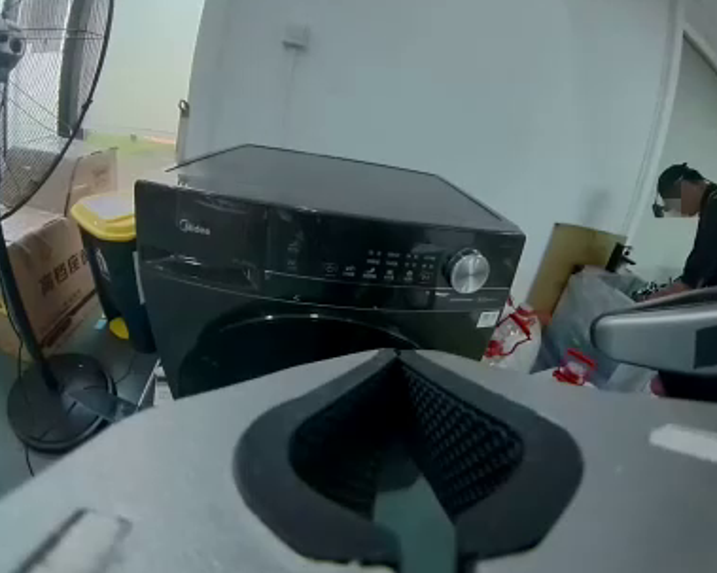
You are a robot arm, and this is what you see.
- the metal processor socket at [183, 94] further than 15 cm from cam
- no metal processor socket in this image
- is the spot at pixel [239, 61] more distant from the lens than the machine at [318, 258]
- yes
